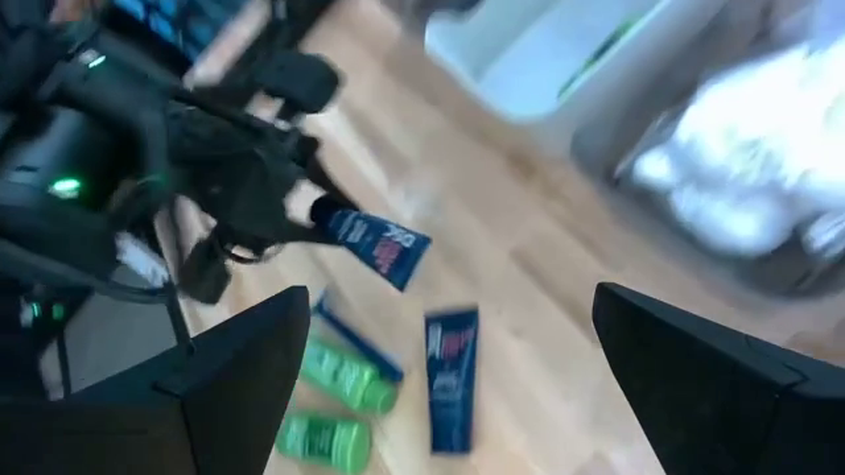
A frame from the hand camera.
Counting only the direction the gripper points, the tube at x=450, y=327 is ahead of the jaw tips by 0.193 m.
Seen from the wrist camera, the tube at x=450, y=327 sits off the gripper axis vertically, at 0.128 m down.
